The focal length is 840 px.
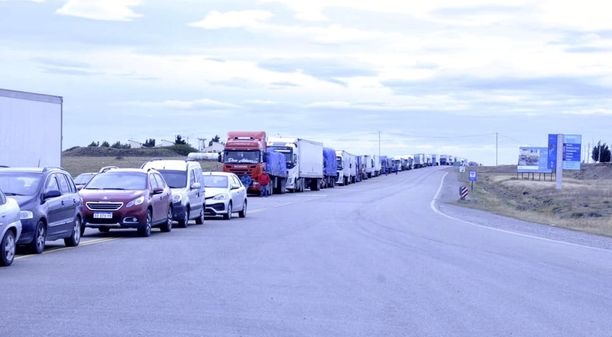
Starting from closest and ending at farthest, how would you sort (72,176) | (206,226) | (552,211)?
(206,226)
(552,211)
(72,176)

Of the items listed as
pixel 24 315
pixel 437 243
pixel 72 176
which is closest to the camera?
pixel 24 315

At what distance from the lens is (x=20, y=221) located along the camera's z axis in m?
14.6

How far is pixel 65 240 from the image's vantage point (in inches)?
703

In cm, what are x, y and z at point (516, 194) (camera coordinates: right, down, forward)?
(1888, 229, 7538)

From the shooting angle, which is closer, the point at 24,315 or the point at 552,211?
the point at 24,315

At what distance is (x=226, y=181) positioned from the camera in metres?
30.0

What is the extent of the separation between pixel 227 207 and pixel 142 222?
860cm

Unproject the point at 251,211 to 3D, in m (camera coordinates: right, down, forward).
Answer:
(-2.28, 1.80, 35.00)

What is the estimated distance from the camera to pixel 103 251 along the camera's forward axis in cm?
1708

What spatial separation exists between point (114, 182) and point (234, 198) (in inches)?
335

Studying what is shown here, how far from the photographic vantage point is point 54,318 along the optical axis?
30.8ft

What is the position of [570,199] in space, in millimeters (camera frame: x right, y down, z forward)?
(18573, 2205, 59219)

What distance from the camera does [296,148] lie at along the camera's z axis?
212 ft

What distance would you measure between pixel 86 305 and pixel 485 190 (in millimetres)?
71258

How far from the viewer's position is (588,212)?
144 ft

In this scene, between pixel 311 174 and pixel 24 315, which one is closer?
pixel 24 315

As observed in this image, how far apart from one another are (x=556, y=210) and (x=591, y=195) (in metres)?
20.7

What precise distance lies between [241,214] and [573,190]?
51.6 meters

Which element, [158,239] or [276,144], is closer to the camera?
[158,239]

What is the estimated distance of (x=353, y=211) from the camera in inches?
1407

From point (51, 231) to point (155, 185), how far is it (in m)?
5.81

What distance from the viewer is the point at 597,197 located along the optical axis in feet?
204
